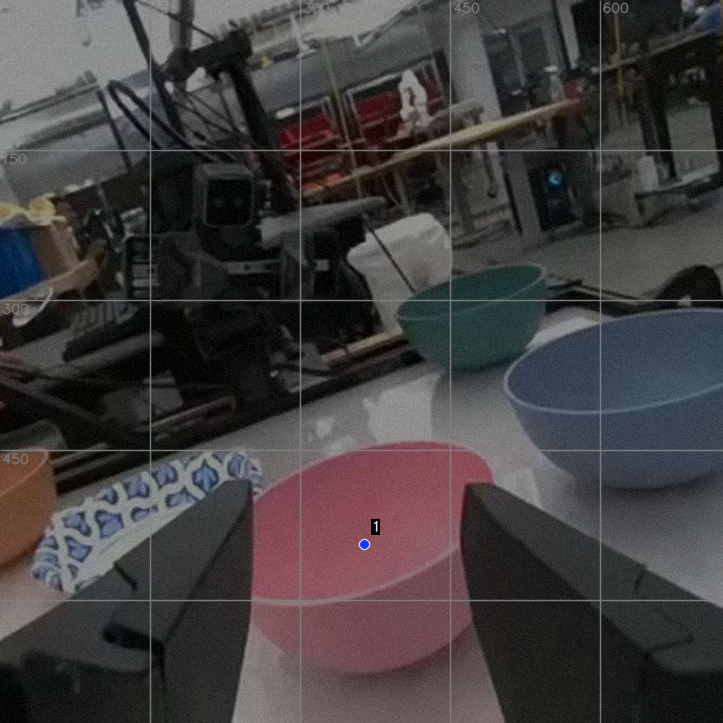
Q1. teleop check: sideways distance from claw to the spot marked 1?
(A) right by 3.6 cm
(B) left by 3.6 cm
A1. (A)

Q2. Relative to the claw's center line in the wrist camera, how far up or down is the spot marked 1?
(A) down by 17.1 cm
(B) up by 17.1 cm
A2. (A)

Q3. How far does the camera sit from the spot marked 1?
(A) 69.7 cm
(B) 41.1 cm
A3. (B)

